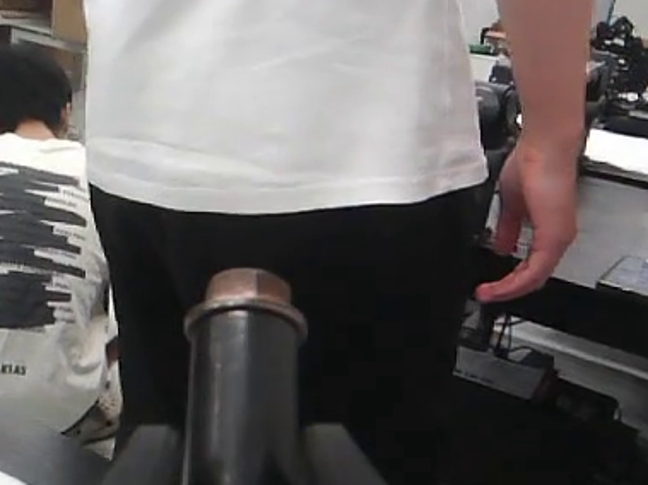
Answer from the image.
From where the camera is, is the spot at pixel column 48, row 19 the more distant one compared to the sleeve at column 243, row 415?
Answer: Yes.
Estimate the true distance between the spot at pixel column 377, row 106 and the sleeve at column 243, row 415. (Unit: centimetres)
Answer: Somewhere around 50.9cm.
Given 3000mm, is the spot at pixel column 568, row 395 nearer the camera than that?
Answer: Yes.
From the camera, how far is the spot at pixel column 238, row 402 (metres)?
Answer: Roughly 0.118m from the viewpoint.
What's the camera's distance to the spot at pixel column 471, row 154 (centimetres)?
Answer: Maybe 65.2cm.
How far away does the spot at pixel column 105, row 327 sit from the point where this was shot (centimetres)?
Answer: I'd estimate 169.7cm.
